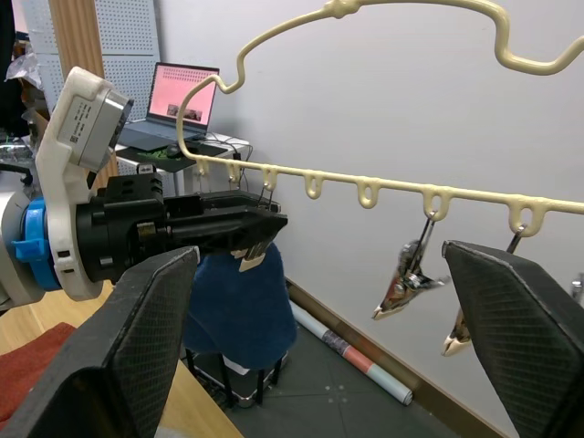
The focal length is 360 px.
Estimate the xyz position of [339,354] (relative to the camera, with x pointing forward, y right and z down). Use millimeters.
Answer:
(1217, 160, 469)

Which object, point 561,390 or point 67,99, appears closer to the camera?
point 561,390

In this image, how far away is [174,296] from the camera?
8.3cm

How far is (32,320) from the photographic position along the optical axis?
413 millimetres

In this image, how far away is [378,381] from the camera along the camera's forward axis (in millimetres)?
1121

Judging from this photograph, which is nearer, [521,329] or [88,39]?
[521,329]

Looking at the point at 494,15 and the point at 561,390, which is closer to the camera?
the point at 561,390

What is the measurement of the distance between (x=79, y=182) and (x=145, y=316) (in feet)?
0.46

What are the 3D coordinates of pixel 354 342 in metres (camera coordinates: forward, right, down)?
(1.201, 0.207, 0.423)

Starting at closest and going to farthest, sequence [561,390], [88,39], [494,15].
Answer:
[561,390] → [494,15] → [88,39]

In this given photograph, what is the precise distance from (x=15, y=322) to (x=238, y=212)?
38.0cm

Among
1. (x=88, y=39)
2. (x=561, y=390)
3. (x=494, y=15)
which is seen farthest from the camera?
(x=88, y=39)

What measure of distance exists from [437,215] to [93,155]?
168 millimetres

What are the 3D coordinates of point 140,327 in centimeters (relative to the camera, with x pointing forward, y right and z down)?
(6.5, -2.8, 2.0)

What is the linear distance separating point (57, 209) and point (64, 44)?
0.35 m

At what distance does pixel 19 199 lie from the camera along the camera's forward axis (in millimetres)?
184

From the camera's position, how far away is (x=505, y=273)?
7.6cm

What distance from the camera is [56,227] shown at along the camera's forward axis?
17.0 centimetres

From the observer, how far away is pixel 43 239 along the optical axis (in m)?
0.17

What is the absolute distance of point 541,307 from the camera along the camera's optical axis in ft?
0.21

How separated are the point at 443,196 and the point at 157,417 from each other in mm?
146

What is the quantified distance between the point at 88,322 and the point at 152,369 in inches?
0.62

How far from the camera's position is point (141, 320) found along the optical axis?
0.07 metres
